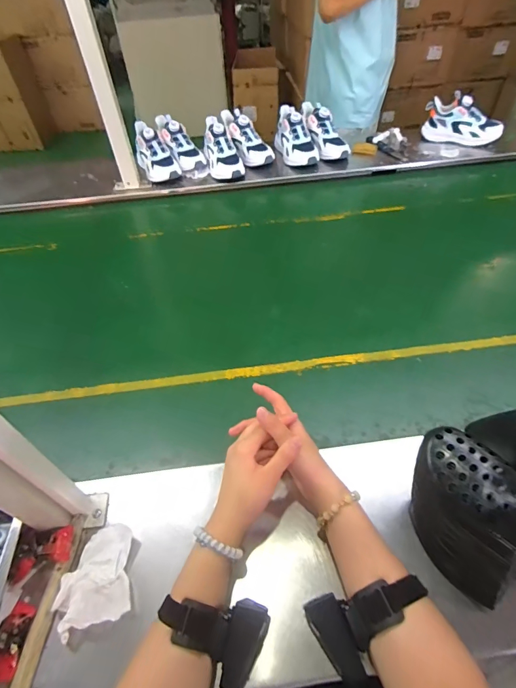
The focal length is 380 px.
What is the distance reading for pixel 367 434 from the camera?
56.0 cm

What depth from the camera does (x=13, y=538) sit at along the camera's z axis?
42.2 centimetres

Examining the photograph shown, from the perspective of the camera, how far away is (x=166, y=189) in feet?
3.521

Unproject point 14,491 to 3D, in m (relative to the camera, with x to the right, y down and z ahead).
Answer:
(-0.263, 0.159, 0.407)

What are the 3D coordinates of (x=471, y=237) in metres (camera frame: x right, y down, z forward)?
(0.525, -0.262, 0.929)

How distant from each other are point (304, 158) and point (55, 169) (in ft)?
2.365

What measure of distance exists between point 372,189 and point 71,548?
108.2 cm

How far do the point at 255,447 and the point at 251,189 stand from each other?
0.887m

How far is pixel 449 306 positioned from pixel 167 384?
23.53 inches

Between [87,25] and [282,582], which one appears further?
[87,25]

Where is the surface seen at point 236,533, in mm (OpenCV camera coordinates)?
(-22, 196, 391)

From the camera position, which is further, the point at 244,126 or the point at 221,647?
the point at 244,126

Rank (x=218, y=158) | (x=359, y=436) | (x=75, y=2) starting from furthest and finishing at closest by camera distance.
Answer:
(x=218, y=158)
(x=75, y=2)
(x=359, y=436)

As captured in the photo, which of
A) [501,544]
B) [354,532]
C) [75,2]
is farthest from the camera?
[75,2]

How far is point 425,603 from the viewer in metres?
0.357

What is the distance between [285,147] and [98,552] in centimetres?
106.4

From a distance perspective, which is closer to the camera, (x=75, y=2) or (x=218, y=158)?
(x=75, y=2)

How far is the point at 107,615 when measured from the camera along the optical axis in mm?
398

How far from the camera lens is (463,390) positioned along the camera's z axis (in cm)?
61.3

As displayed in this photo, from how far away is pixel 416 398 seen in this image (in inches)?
23.62

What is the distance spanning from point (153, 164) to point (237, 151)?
235mm

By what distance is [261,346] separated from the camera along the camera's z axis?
731mm

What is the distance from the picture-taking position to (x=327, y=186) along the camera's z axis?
1117 millimetres
